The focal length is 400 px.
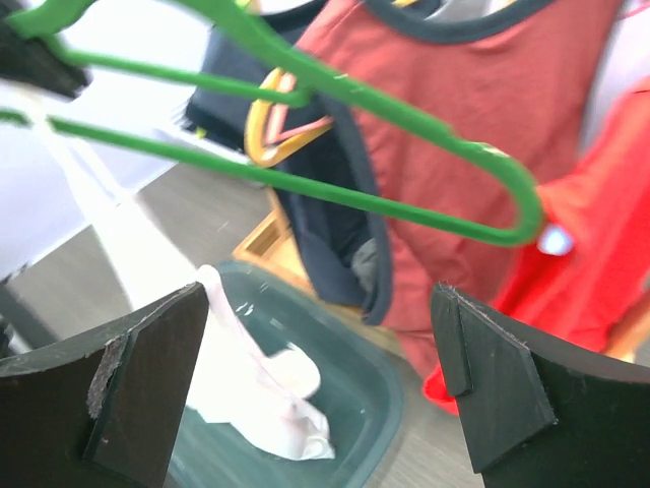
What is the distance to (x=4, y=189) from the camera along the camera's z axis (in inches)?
28.32

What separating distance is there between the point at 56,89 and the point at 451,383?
268mm

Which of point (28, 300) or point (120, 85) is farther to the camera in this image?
point (120, 85)

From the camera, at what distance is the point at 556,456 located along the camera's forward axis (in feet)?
0.24

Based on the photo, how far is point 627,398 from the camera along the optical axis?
5.4 centimetres

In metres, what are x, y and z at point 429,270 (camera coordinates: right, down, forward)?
(0.117, 0.031, 0.455)

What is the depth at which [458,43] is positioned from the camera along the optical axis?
29.6cm

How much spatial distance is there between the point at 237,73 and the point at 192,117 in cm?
4.9

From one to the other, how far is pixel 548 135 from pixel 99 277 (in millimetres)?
729

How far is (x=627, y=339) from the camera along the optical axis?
0.44m

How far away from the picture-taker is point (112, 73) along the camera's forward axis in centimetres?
79.4

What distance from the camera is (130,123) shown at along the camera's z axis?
2.852 ft

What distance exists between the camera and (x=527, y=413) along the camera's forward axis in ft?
0.26

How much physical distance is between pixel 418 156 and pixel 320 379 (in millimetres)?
347

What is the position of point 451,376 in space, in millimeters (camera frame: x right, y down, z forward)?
(41, 43, 129)

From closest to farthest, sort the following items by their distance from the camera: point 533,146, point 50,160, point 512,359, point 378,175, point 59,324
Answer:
1. point 512,359
2. point 378,175
3. point 533,146
4. point 59,324
5. point 50,160

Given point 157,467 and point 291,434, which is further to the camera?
point 291,434
